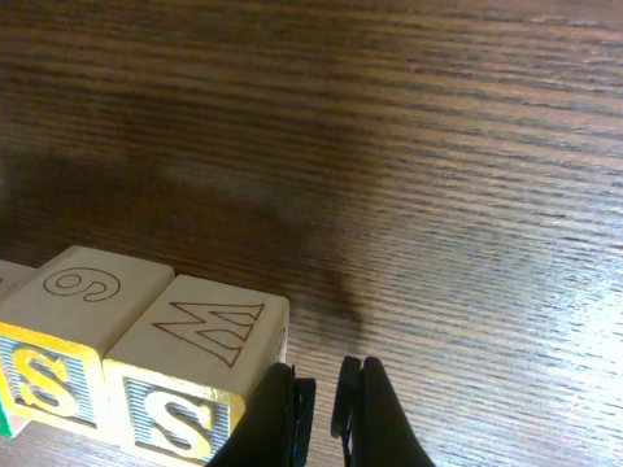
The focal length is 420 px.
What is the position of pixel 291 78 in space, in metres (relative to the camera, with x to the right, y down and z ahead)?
(-0.004, -0.029, 0.080)

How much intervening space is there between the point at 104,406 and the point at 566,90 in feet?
0.352

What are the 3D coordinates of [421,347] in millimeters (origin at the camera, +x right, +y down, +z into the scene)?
(26, 27, 102)

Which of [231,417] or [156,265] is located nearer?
[231,417]

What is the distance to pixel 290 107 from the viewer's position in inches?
3.23

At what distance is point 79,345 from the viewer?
8.1 cm

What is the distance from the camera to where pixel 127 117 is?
0.297 feet

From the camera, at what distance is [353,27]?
2.89 inches

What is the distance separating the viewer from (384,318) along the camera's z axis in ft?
0.328

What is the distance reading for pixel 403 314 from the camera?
0.323 ft

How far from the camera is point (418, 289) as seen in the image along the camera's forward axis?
0.095 meters

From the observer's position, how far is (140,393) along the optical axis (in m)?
0.083

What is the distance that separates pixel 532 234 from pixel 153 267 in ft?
0.281

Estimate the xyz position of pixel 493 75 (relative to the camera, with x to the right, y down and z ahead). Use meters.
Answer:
(0.031, -0.027, 0.072)

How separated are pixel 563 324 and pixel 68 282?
111 mm

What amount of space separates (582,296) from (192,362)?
7.9 cm

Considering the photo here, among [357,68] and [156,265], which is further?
[156,265]

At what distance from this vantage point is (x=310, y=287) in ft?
0.330

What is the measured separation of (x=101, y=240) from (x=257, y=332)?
0.051m

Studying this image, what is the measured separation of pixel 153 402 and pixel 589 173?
3.66 inches

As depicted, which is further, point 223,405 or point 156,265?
point 156,265
